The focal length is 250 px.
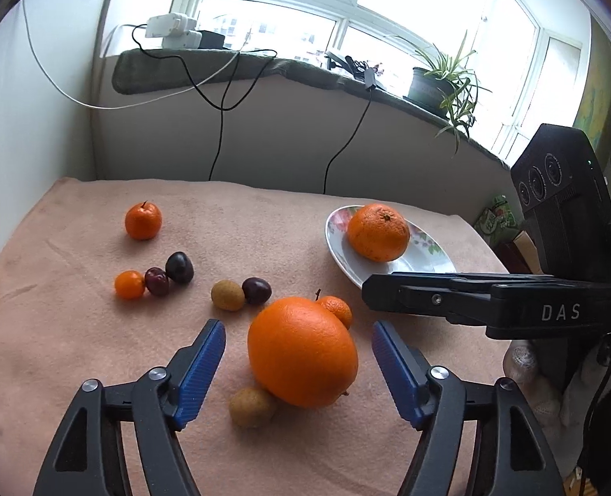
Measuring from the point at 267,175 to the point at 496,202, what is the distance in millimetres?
835

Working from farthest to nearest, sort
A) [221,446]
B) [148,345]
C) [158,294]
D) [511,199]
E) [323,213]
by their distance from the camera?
[511,199], [323,213], [158,294], [148,345], [221,446]

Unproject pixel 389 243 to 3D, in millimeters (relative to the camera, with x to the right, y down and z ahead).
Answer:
(89, -5, 257)

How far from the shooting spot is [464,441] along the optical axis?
143 mm

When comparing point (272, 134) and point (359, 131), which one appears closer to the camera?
point (272, 134)

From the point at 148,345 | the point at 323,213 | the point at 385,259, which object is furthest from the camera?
the point at 323,213

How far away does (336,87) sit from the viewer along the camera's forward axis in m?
0.404

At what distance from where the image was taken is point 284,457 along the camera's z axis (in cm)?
11.9

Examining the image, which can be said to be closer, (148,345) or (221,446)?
(221,446)

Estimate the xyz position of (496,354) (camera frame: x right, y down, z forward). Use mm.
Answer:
(240, 129, 228)

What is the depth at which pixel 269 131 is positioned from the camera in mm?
433

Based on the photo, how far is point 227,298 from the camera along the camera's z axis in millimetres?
188

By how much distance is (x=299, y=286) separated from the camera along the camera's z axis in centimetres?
24.0

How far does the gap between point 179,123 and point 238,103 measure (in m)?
0.118

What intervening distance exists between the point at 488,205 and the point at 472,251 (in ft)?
1.787

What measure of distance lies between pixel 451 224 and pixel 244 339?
48.4 cm

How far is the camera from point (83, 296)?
15.3 cm

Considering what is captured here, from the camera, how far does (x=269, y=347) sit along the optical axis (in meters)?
0.126

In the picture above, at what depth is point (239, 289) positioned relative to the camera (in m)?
0.197

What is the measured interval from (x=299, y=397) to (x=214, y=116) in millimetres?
441

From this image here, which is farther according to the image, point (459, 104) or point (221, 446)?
point (459, 104)

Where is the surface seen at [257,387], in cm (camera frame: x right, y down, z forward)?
(-3.0, 8.6, 13.8)

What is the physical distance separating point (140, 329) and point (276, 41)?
4.162 feet
